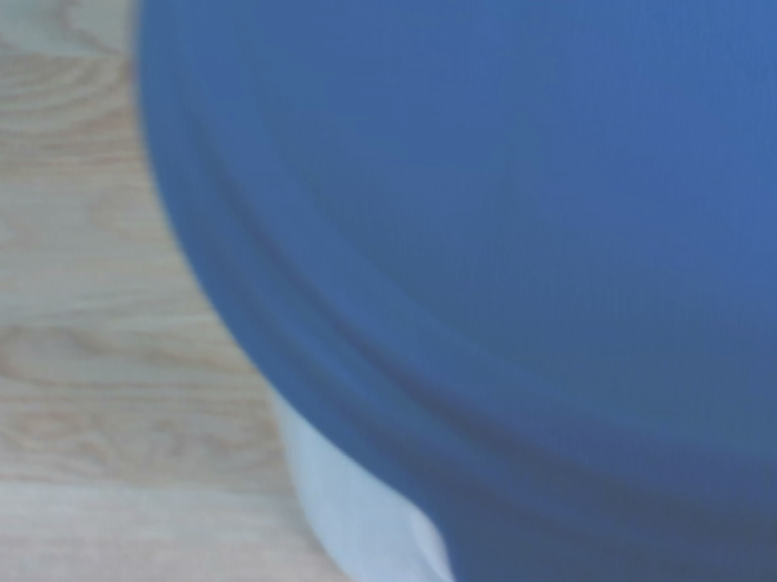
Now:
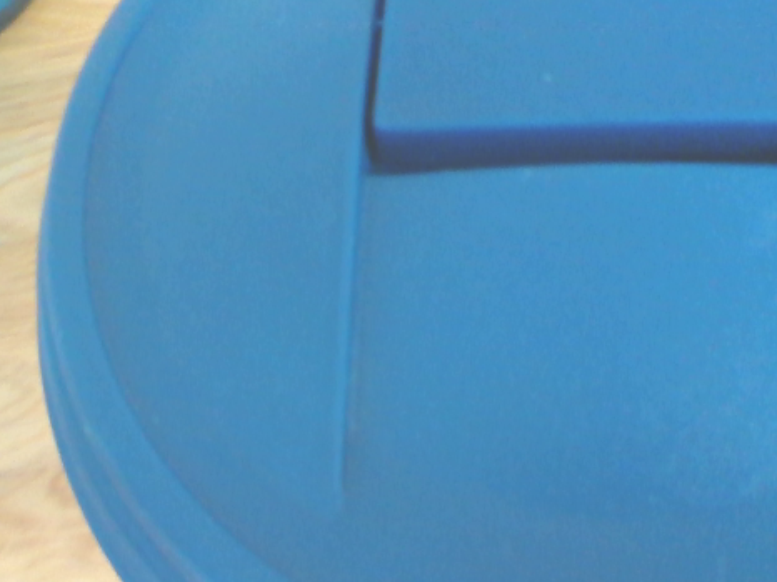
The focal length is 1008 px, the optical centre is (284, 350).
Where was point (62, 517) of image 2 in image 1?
out of view
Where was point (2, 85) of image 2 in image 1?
out of view
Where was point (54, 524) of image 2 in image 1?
out of view
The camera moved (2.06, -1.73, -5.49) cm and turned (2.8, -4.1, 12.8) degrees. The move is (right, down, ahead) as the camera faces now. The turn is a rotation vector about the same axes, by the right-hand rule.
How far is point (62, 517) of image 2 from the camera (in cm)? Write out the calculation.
Match in image 1: out of view, so can't triangulate
Depth by eye ≈ 34.5 cm
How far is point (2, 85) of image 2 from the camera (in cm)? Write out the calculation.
Match in image 1: out of view, so can't triangulate
Depth by eye ≈ 41.5 cm
